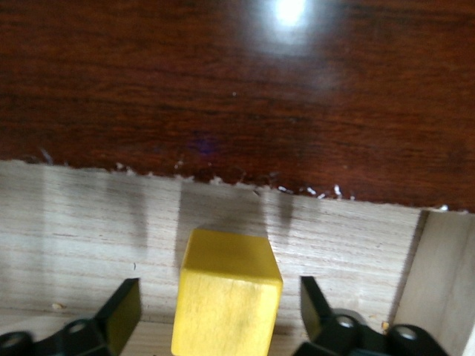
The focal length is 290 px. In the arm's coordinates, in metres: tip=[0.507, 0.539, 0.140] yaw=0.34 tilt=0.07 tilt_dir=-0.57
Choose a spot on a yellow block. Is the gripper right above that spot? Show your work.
Yellow block: pixel (230, 289)
Going straight down, the gripper lands at: (220, 283)
Error right in the picture ≈ 0.005 m
Error up in the picture ≈ 0.015 m, after correcting for the viewing angle (in raw pixels, the point is below the landing spot)
Picture right, in the arm's axes = (cos(yaw), sin(yaw)) = (cos(0.34), sin(0.34)) = (0.943, 0.333)
Picture up, in the arm's axes = (-sin(yaw), cos(yaw)) = (-0.333, 0.943)
Move = error right × picture right + error up × picture up = 0.005 × (0.943, 0.333) + 0.015 × (-0.333, 0.943) = (0.000, 0.016) m
Goal = tip + move = (0.507, 0.539) + (0.000, 0.016) = (0.507, 0.555) m
Distance to move = √(0.000² + 0.016²) = 0.016 m
Lined up (within 0.02 m)? 0.016 < 0.02, so yes
